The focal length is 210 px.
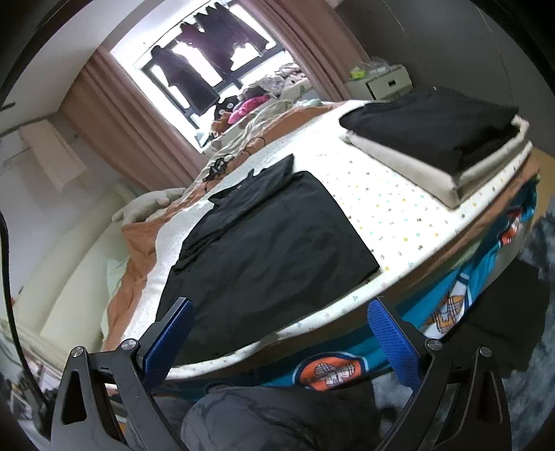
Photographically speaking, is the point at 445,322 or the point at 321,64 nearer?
the point at 445,322

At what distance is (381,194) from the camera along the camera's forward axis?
32.1 cm

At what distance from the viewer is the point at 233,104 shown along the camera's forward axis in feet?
6.591

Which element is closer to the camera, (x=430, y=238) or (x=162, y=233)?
(x=430, y=238)

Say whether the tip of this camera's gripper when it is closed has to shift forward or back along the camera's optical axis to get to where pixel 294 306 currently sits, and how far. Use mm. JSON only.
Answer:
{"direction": "forward", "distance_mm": 149}

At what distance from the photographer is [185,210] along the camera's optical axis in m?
1.070

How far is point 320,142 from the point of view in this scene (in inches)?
25.57

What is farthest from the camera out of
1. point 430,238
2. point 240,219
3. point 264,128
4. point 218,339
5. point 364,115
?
point 264,128

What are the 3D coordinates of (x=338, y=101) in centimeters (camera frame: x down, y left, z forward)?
(-115.2, -49.3, 147.1)

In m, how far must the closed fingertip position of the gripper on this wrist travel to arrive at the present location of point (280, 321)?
0.165

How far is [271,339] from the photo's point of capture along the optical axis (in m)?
0.273

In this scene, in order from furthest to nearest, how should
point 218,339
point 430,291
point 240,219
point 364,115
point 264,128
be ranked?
1. point 264,128
2. point 240,219
3. point 364,115
4. point 218,339
5. point 430,291

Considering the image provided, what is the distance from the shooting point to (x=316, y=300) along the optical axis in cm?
26.6

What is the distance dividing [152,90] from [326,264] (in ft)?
9.743

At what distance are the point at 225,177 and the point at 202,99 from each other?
1438mm

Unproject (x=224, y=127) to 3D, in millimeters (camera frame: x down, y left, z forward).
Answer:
(-1132, 558, 1899)

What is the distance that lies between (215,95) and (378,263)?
91.98 inches

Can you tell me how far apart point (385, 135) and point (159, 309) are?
2.239 feet

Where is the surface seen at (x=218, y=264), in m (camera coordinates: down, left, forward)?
(0.057, 0.142, 0.478)

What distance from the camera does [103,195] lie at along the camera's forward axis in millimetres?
1481

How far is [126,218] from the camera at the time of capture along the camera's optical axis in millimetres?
1181

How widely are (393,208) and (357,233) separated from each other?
0.232 feet

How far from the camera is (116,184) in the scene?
5.383 ft

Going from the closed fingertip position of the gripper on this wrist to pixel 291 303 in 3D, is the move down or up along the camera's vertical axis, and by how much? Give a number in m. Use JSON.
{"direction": "down", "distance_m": 0.051}

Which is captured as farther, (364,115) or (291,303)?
(364,115)

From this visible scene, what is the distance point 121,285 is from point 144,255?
0.254m

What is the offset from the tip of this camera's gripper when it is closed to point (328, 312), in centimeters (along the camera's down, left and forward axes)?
(5.6, -6.0, 12.3)
